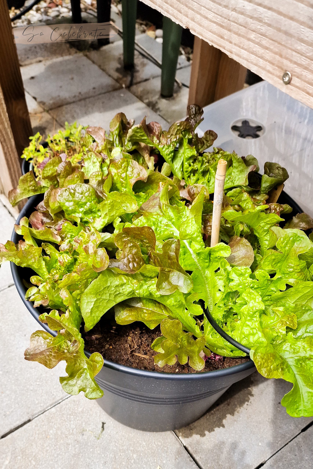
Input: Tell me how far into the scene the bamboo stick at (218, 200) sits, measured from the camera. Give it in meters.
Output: 0.686 m.
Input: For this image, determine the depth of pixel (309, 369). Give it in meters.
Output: 0.703 m.
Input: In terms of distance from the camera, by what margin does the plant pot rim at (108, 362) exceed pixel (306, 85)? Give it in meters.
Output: 0.228 m.
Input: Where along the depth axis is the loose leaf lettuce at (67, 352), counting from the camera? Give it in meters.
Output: 0.723 m.
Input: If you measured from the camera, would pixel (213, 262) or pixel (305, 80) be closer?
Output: Pixel (305, 80).
